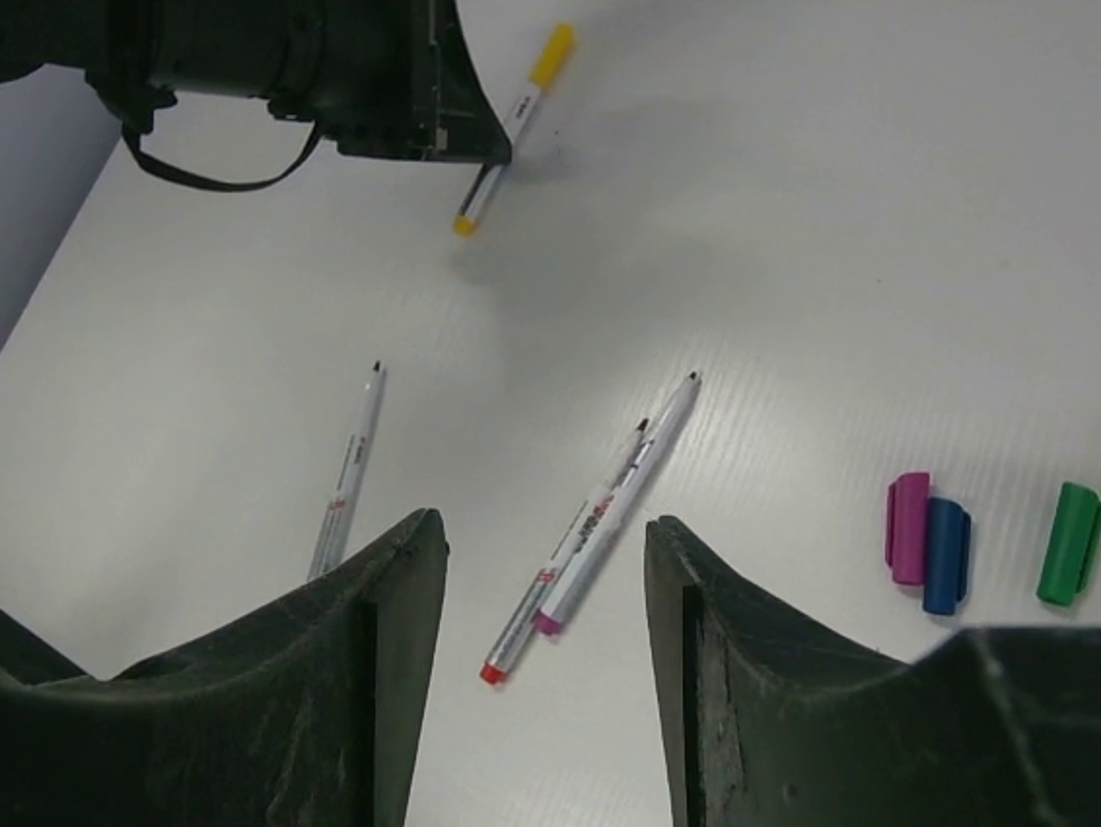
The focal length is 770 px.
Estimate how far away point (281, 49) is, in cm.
29.3
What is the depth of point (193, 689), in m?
0.061
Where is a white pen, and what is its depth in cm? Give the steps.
Location: (561, 602)
Edges: (543, 631), (697, 372)
Size in the image = sqrt((697 - 543)^2 + (631 - 372)^2) = 301 px
Real size ≈ 13.2 cm
Distance from the camera = focal length * real size / size in the image = 770 * 13.2 / 301 = 33.8 cm
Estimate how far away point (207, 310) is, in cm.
51.1
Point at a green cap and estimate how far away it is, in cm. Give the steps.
Location: (1078, 508)
Edges: (1059, 603), (1086, 487)
Size in the image = sqrt((1086 - 1059)^2 + (603 - 487)^2) = 119 px
Real size ≈ 4.1 cm
Distance from the camera = focal length * real size / size in the image = 770 * 4.1 / 119 = 26.5 cm
